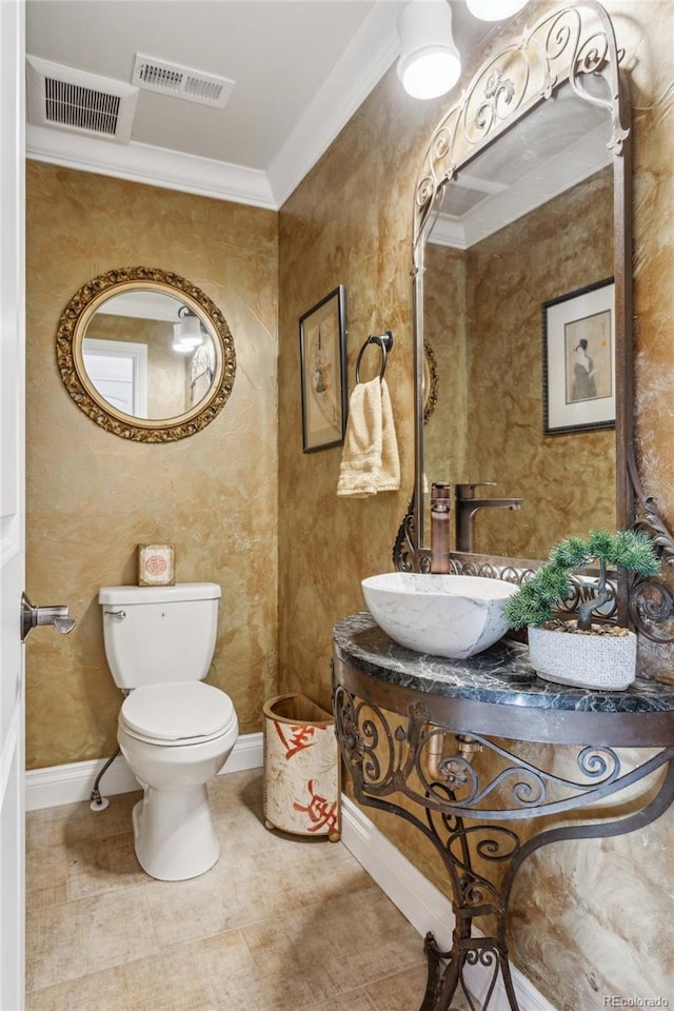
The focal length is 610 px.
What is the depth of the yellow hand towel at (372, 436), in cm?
177.6
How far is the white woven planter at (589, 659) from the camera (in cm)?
92.9
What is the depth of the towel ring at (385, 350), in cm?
180.9
